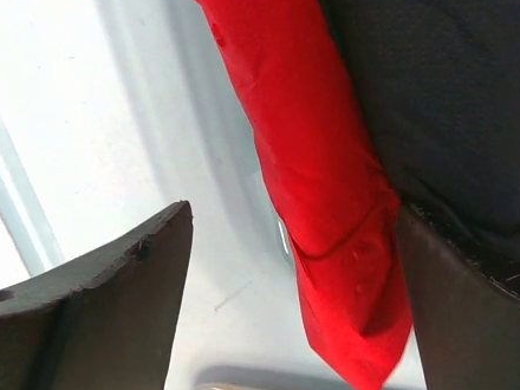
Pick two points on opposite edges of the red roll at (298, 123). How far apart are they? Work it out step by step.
True span ≈ 3.0 cm
Edges: (254, 137), (357, 105)
Span in the image = sqrt((357 - 254)^2 + (137 - 105)^2) = 108 px
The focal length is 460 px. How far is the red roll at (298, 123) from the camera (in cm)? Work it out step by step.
Depth = focal length * true span / span in the image = 460 * 3.0 / 108 = 12.8 cm
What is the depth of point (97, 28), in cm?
17.2
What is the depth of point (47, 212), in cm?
23.3
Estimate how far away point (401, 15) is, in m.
0.109
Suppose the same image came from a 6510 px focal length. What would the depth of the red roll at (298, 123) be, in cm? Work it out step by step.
Depth = focal length * true span / span in the image = 6510 * 3.0 / 108 = 180.8 cm
